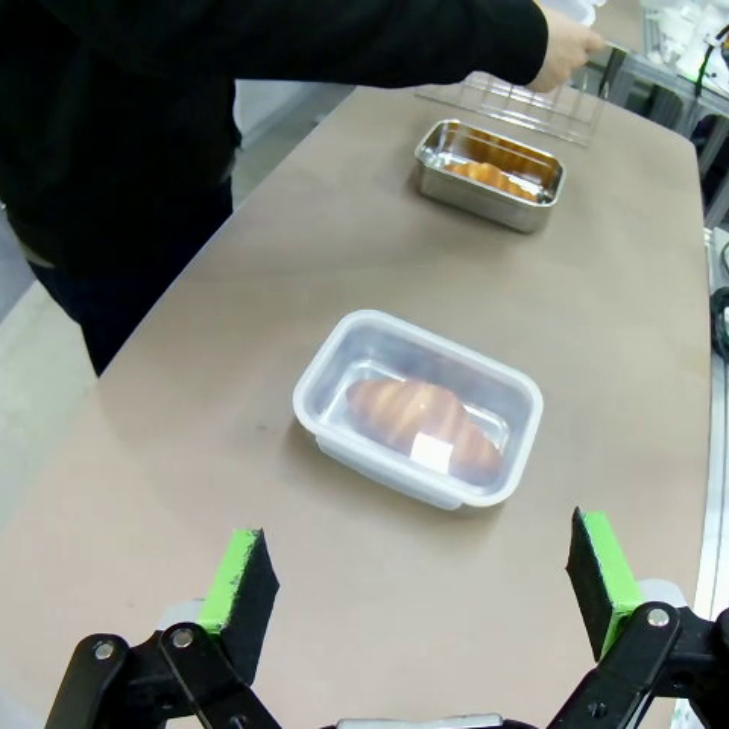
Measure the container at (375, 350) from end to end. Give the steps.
Actual size ≈ 19.7 cm
Edge pixels: (310, 365), (525, 461)
Size in the image = sqrt((525 - 310)^2 + (461 - 365)^2) = 235 px
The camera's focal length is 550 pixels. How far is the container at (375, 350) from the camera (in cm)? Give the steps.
Distance from the camera = focal length * actual size / size in the image = 550 * 19.7 / 235 = 46.1 cm
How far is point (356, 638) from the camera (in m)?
0.388
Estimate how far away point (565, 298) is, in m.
0.620
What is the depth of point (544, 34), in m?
0.438
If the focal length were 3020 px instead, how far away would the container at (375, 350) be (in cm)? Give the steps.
Distance from the camera = focal length * actual size / size in the image = 3020 * 19.7 / 235 = 253.2 cm
